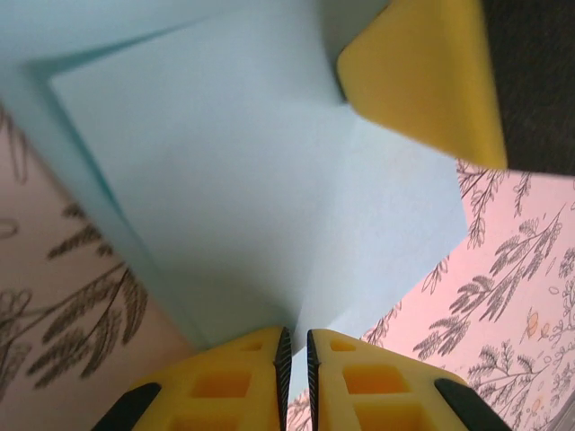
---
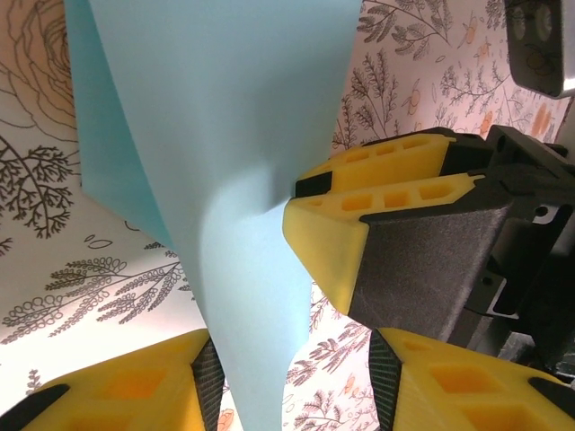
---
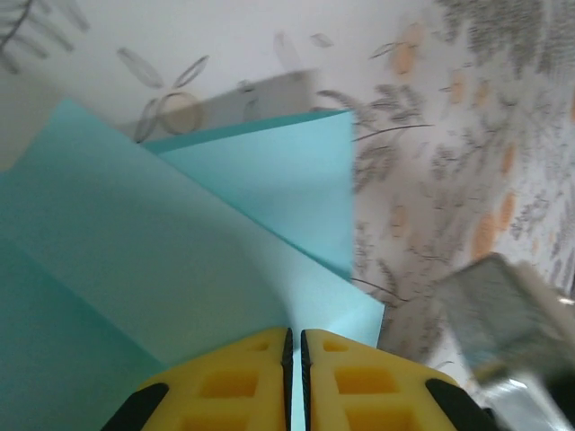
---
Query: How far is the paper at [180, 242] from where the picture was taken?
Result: 7.6 cm
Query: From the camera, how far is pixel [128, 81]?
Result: 6.7 cm
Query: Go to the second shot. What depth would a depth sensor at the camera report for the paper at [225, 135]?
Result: 11.4 cm
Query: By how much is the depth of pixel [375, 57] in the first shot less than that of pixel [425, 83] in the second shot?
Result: 12.7 cm
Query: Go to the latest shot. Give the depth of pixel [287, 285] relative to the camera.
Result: 9.6 cm
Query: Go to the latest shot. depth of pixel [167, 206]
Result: 7.3 cm
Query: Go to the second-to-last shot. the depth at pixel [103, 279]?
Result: 10.3 cm
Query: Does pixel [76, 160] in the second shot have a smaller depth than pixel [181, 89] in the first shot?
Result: nope
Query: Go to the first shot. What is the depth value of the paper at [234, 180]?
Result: 7.7 cm
